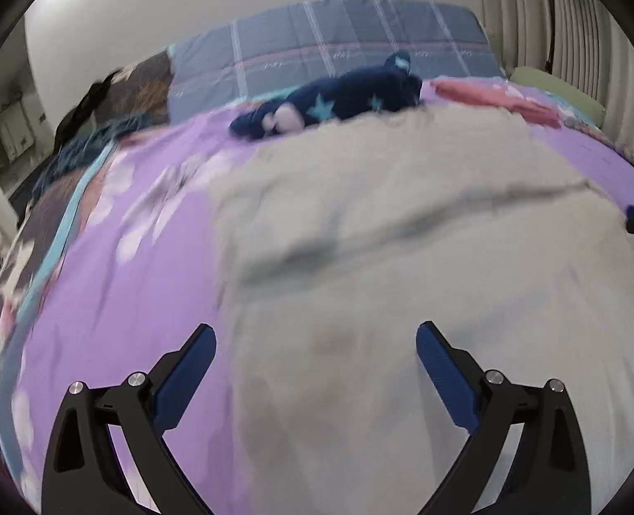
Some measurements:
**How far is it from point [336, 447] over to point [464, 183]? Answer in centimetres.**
Roughly 22.8 cm.

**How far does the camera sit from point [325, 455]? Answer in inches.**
Roughly 3.6 in.

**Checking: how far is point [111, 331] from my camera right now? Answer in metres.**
Roughly 0.176 m.

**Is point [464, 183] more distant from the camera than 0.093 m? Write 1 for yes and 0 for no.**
1

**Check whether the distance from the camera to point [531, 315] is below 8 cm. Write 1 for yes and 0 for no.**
0

